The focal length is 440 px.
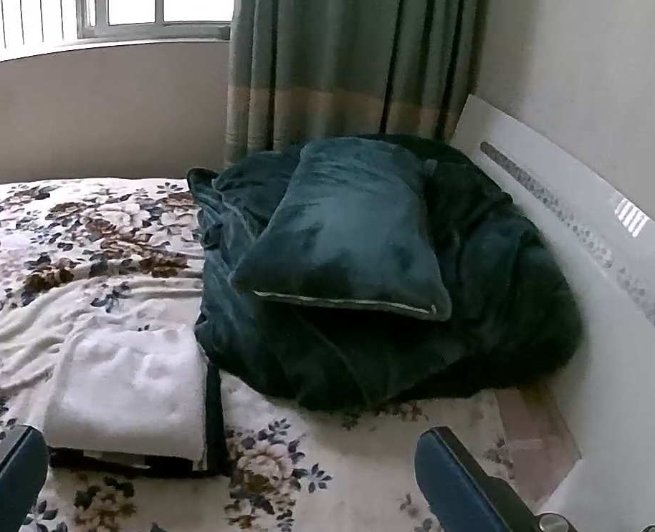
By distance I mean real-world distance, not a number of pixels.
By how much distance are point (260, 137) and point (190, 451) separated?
1252 mm

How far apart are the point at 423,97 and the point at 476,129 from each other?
25.1 cm

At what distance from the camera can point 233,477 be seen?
66.3 centimetres

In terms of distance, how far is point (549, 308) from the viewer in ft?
2.928

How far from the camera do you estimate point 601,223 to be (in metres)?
0.938

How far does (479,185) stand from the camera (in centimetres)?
117.4

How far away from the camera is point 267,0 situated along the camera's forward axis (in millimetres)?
1297

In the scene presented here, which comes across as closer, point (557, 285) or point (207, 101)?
point (557, 285)

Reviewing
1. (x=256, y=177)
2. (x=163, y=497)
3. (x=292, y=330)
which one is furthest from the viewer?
(x=256, y=177)

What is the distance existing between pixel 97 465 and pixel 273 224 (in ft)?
1.926

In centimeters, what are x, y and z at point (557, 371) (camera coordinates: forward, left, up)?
(97.1, -58.4, -24.2)

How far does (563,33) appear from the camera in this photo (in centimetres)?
105.0

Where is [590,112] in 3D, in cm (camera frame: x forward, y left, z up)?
(99.2, -73.4, 41.6)

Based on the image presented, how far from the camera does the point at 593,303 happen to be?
0.922 meters

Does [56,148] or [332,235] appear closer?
[332,235]

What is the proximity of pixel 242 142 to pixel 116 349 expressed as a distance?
3.630 feet

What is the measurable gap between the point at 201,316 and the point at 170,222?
1.399 feet

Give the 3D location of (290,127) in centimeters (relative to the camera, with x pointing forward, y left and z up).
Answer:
(159.3, 12.3, 51.8)

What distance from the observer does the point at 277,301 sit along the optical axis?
31.27 inches

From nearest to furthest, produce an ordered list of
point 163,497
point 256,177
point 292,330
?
point 163,497 → point 292,330 → point 256,177

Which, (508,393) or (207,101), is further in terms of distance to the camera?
(207,101)

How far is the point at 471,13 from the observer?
1.437 m

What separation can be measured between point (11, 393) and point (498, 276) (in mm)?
1016
